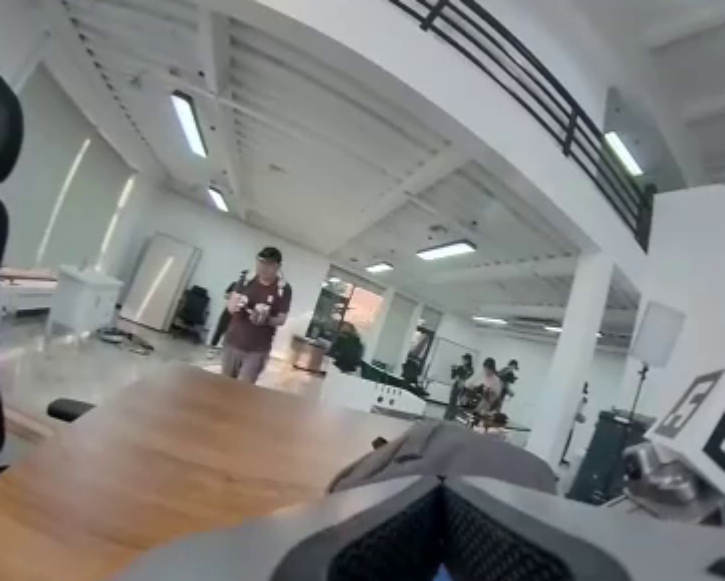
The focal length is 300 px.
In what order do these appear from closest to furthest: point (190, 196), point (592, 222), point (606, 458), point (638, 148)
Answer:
point (606, 458) < point (592, 222) < point (638, 148) < point (190, 196)

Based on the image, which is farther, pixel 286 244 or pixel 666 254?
pixel 286 244

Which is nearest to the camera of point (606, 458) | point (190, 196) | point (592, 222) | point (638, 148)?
point (606, 458)

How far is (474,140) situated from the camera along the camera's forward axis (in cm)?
179.6

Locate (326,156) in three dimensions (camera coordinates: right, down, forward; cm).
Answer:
(-41.2, -141.3, 316.8)

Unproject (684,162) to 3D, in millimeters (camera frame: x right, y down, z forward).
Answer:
(4093, -1922, 2475)

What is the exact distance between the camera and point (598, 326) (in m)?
2.14

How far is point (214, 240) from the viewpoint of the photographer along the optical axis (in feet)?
17.42

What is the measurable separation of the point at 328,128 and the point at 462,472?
294.7 centimetres

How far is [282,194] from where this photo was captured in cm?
455.9

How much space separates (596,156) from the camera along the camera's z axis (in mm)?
2415

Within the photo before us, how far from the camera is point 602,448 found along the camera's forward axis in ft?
5.18

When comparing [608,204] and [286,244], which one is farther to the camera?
[286,244]

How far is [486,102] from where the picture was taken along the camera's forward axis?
178.3 centimetres

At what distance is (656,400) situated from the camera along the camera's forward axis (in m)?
1.78

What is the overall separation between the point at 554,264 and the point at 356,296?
317.7 centimetres

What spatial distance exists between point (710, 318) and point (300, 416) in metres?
3.34

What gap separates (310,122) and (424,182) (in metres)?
1.19

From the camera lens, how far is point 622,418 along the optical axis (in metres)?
1.53

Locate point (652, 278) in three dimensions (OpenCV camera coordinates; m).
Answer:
(3.026, -0.221, 2.286)

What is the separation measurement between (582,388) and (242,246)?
5488 mm

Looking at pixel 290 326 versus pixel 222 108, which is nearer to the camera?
pixel 222 108

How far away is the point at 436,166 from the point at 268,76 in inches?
62.28
